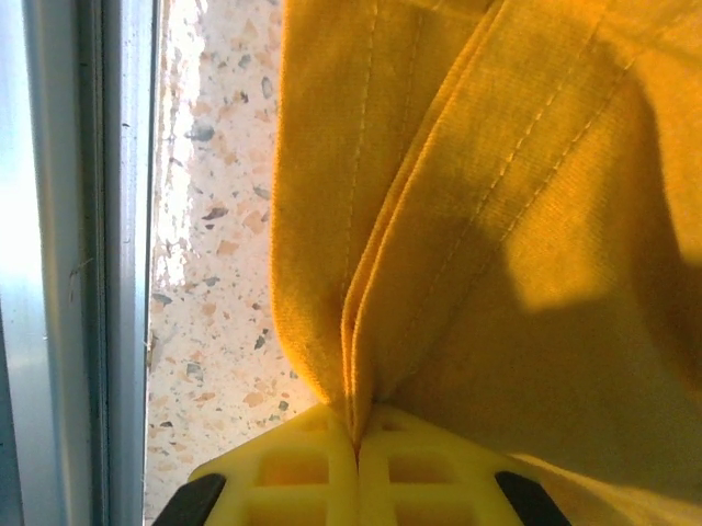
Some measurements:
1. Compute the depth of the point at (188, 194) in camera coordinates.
Around 7.5 cm.
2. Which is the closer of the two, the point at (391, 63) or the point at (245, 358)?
It's the point at (391, 63).
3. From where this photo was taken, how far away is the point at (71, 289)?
8.7 cm from the camera.
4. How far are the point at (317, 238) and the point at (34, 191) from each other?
I'd say 5.1 cm.
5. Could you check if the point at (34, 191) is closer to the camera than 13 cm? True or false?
true
